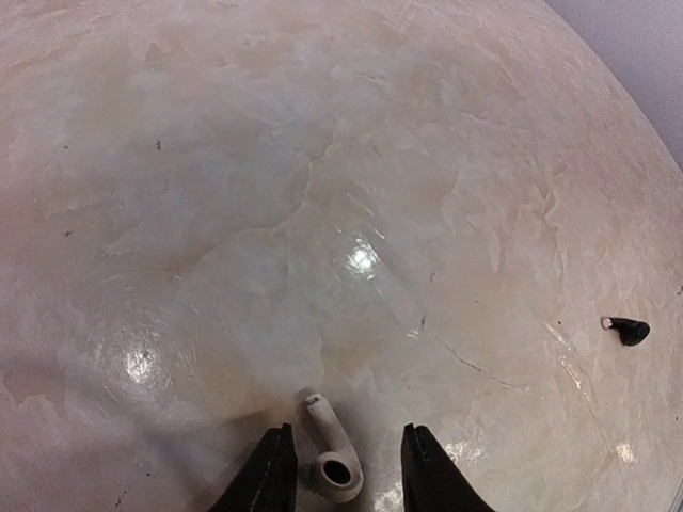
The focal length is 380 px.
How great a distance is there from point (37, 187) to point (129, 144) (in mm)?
38

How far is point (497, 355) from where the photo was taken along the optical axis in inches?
5.24

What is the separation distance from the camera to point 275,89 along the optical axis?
15.0cm

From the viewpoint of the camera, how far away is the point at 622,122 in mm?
302

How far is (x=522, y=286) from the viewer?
5.97 inches

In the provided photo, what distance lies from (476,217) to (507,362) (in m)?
0.064

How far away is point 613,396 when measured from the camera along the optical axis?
14.7cm

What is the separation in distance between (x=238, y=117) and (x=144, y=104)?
0.039 m

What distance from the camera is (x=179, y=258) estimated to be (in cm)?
10.9

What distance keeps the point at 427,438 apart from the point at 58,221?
0.127 metres

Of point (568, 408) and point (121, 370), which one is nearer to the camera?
point (121, 370)

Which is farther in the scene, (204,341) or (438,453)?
(204,341)

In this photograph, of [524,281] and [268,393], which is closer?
[268,393]

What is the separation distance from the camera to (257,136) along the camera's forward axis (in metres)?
0.137

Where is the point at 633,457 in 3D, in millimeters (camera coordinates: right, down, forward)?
(154, 106, 137)

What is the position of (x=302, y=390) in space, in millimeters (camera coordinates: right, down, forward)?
(-12, 39, 106)

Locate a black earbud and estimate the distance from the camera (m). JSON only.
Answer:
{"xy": [628, 331], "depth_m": 0.161}

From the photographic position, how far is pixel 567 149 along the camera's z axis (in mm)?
219

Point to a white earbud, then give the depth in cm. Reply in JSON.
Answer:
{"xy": [333, 459], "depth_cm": 9.3}
